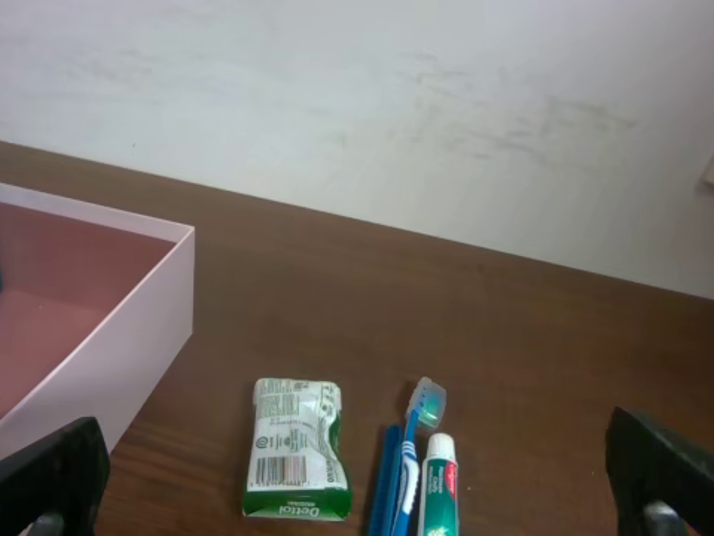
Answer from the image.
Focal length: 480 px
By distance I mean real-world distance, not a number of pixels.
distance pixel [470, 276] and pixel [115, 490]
51 cm
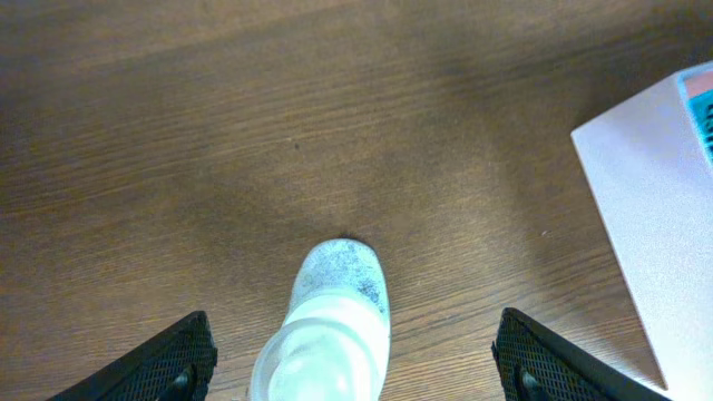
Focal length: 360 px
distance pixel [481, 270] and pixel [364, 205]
10 cm
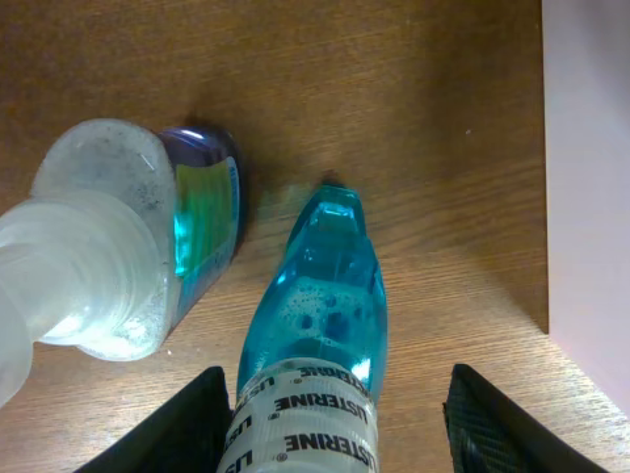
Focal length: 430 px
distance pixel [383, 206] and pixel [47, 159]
15 cm
